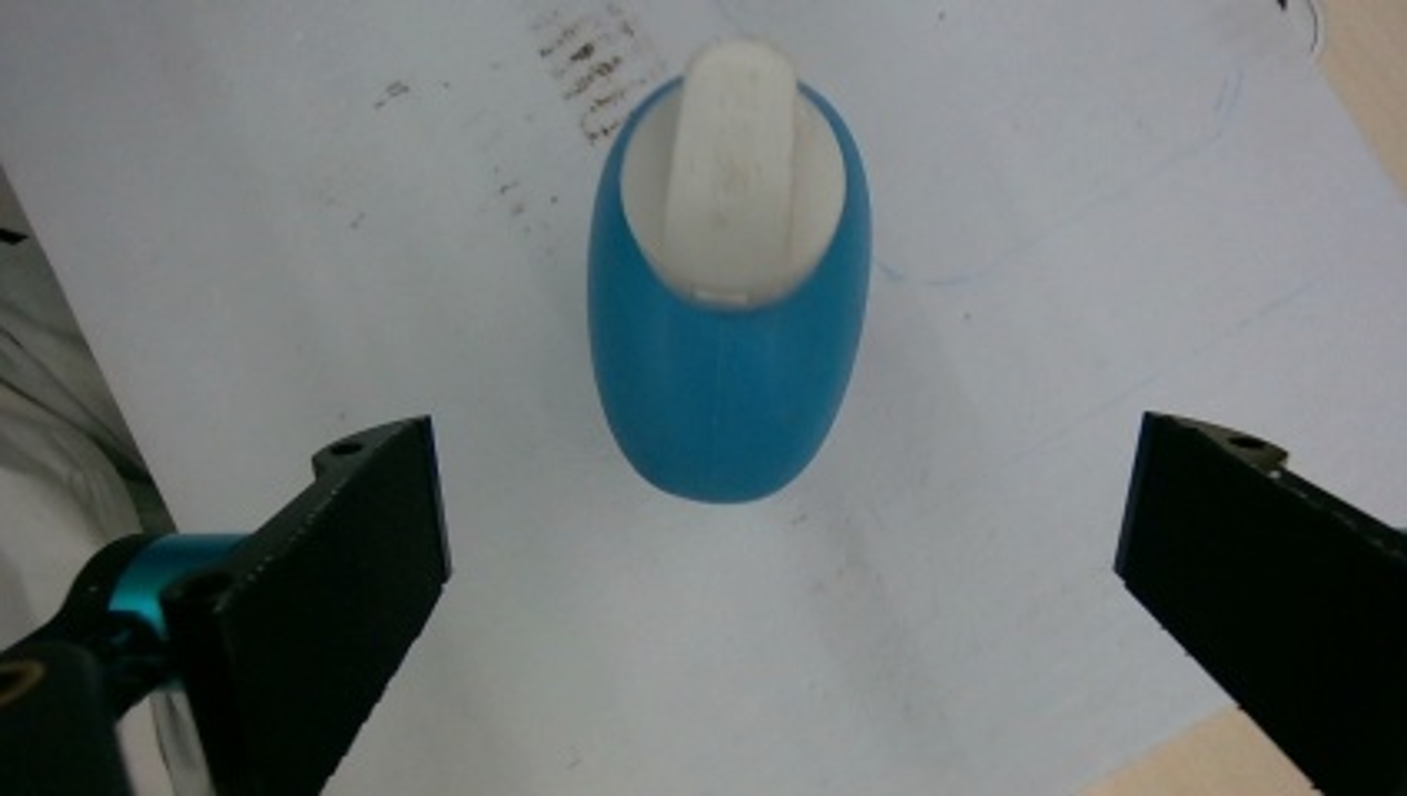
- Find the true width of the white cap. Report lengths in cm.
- 3.2cm
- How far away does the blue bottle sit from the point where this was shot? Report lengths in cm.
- 9.7cm
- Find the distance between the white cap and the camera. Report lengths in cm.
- 9.4cm
